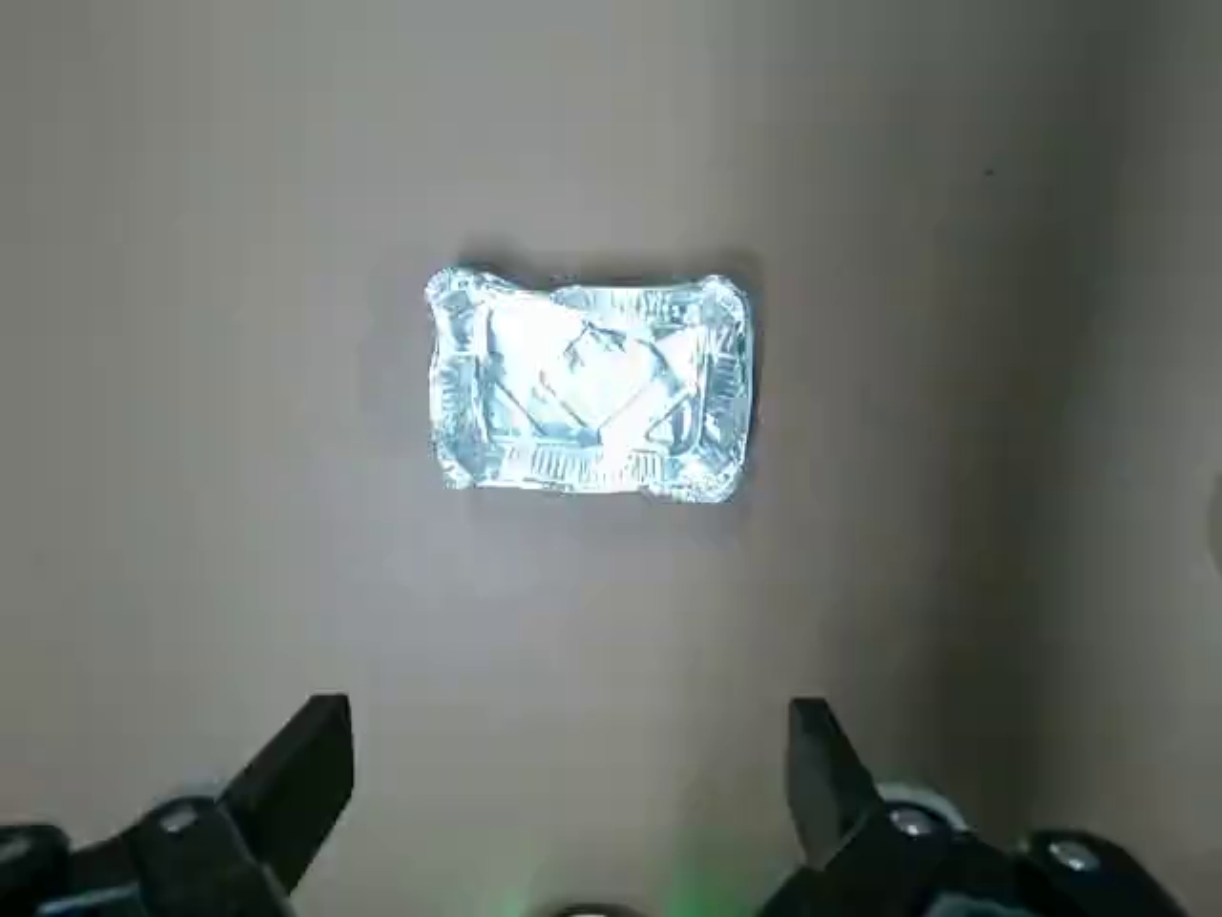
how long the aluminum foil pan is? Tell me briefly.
I'd say 23.2 cm.
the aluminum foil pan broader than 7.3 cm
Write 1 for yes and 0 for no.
1
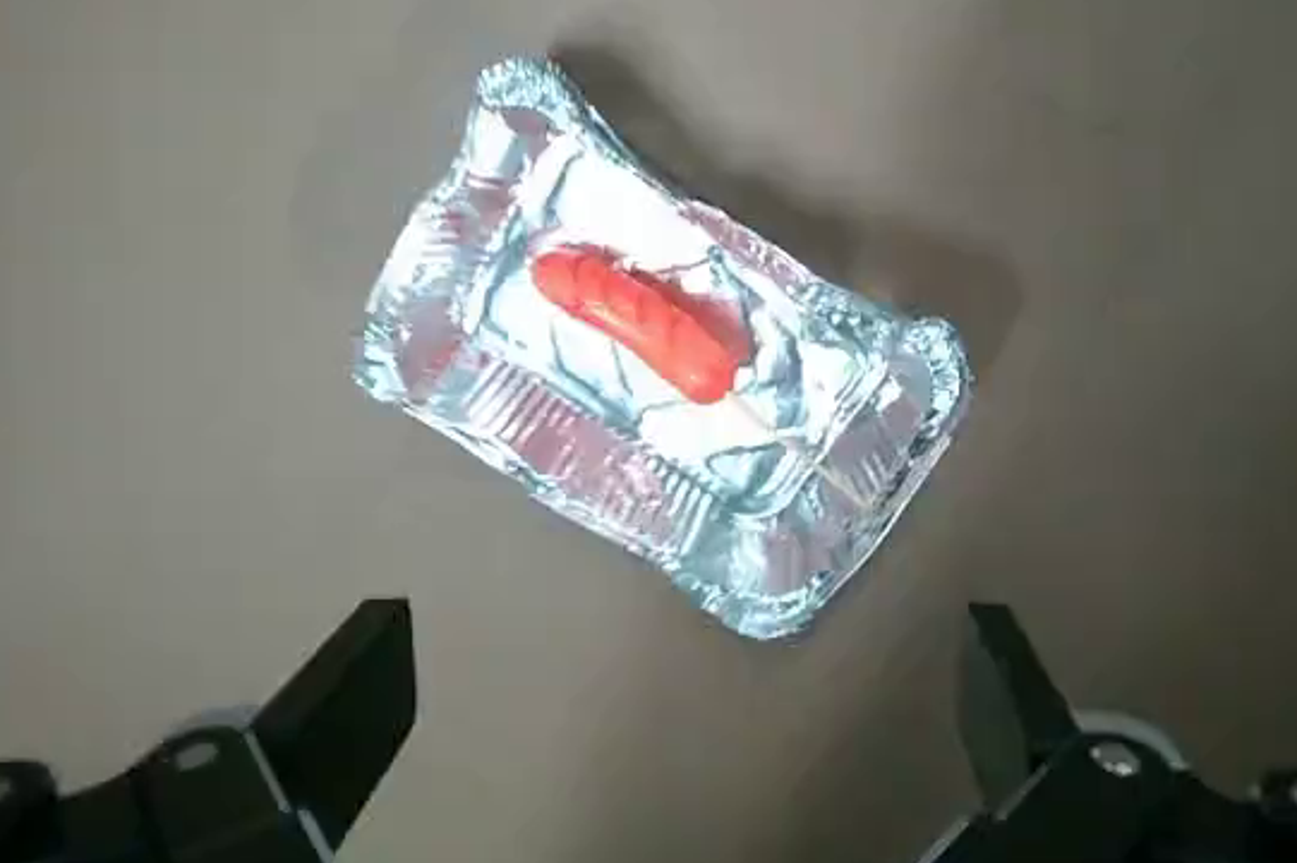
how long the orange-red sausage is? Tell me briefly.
I'd say 9.6 cm.
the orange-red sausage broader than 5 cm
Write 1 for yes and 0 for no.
0
